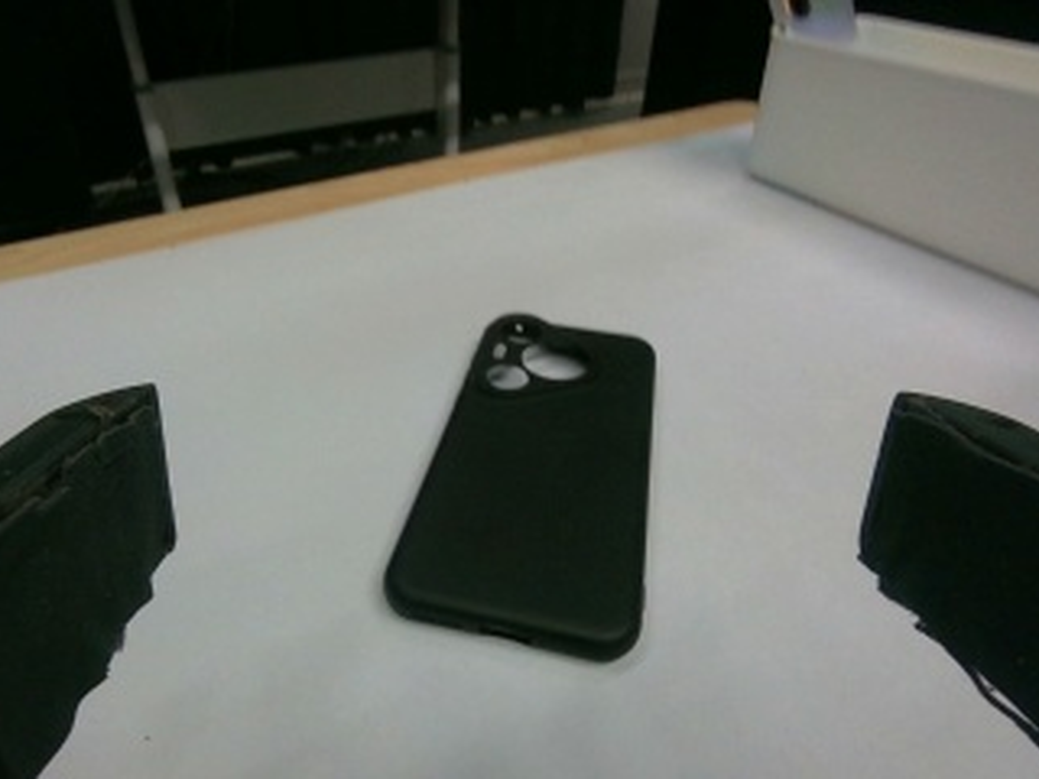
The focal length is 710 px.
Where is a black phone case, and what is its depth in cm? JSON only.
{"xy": [514, 563], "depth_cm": 21.9}
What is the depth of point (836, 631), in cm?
21.0
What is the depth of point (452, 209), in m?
0.455
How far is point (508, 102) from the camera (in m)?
2.495
